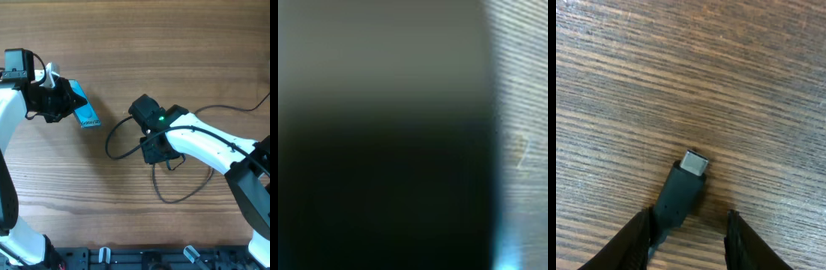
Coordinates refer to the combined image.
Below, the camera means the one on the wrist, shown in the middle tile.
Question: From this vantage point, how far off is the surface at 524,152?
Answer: 11.4 in

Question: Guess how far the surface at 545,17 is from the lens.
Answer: 9.9 in

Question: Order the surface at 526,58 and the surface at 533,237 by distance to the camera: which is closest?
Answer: the surface at 526,58

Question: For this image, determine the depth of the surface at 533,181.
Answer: 12.1 in

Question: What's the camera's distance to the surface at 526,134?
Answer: 11.2 in

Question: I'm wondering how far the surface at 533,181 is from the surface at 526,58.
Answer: 3.2 in

